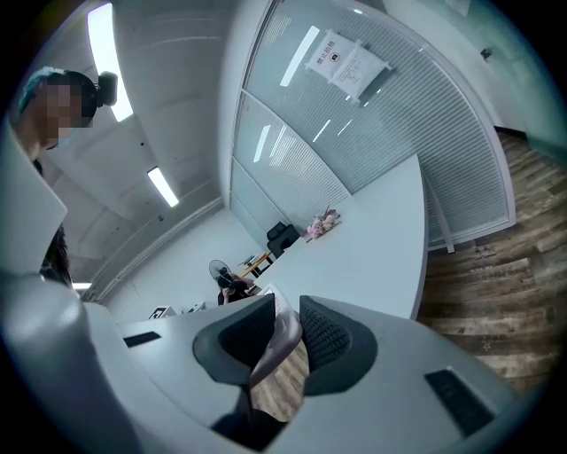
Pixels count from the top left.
Given the spot at (268, 238) and the spot at (285, 167), return the one closer to the camera. -> The spot at (285, 167).
Range to the spot at (274, 159)? -> 5.0 ft.
does the camera sit more than 4 ft from the spot at (396, 179)
Return a boolean. -> False
In this picture, how far from the camera is the spot at (290, 237)? -> 6.3 ft.
Quick one: depth of the spot at (210, 246)? -> 12.3 ft.
How far into the scene is the spot at (200, 202), counting from the camera? -> 12.7 ft.
